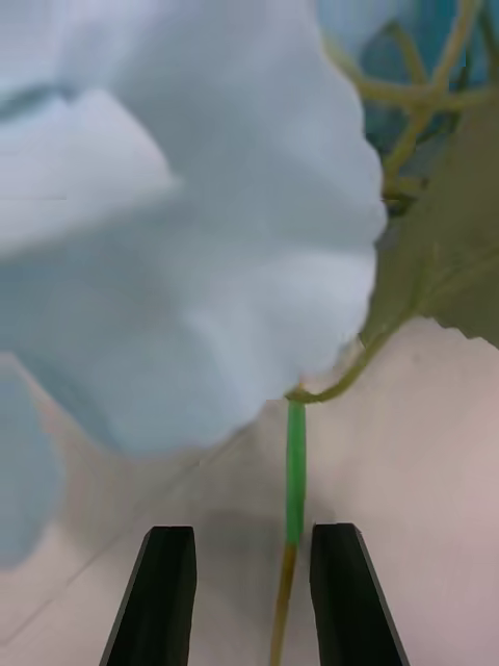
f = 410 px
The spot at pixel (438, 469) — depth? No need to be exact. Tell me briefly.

The spot at pixel (438, 469) sits 4 inches from the camera.

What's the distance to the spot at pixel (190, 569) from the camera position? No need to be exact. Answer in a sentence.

By my estimate, the spot at pixel (190, 569) is 4 inches from the camera.

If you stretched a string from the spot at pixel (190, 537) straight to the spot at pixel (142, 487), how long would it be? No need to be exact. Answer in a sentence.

The straight-line distance between the spot at pixel (190, 537) and the spot at pixel (142, 487) is 1 inch.

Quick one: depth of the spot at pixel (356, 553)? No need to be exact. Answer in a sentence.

The camera sees the spot at pixel (356, 553) at a depth of 3 inches.

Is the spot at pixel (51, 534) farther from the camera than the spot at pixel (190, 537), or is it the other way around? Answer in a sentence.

Of the spot at pixel (51, 534) and the spot at pixel (190, 537), the one sitting further away is the spot at pixel (51, 534).

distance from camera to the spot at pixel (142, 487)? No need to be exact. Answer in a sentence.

Relative to the camera, the spot at pixel (142, 487) sits at a depth of 4 inches.

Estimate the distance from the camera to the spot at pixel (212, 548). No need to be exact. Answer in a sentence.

In camera coordinates, the spot at pixel (212, 548) has a depth of 4 inches.

